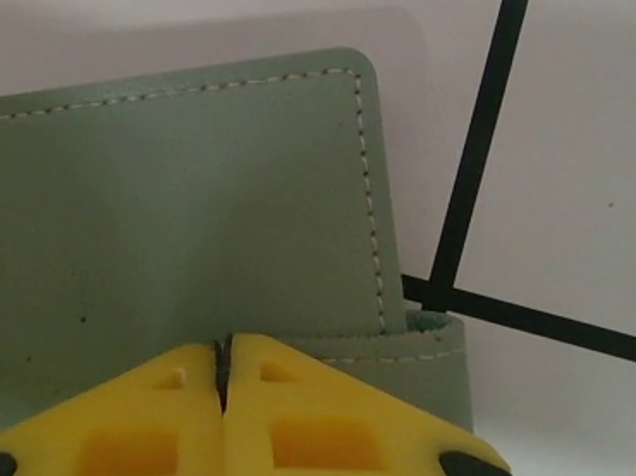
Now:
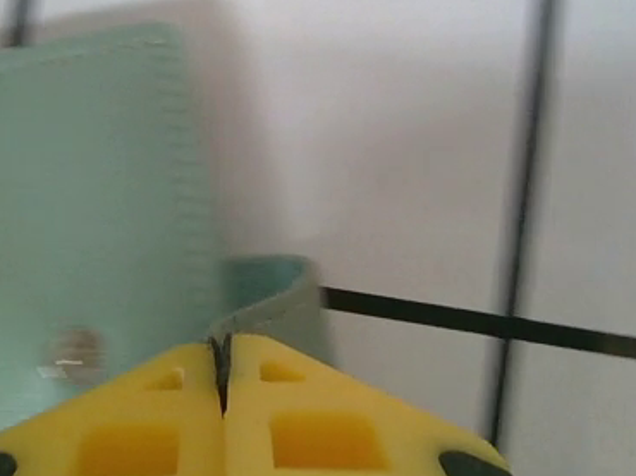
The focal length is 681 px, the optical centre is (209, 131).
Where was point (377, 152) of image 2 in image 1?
out of view
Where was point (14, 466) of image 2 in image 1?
on the gripper
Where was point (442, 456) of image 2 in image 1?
on the gripper
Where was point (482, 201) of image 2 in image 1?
out of view
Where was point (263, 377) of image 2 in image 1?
on the gripper
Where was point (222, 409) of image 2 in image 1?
on the gripper
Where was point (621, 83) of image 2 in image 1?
out of view
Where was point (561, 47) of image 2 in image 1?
out of view
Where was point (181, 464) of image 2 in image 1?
on the gripper
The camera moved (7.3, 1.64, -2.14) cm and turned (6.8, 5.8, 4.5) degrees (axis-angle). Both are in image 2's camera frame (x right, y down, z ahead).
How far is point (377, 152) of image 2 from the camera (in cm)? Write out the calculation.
Match in image 1: out of view, so can't triangulate
Estimated depth ≈ 12.6 cm
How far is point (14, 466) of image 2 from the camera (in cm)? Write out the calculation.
Match in image 1: it moves with the camera, so can't triangulate
Estimated depth ≈ 6.1 cm
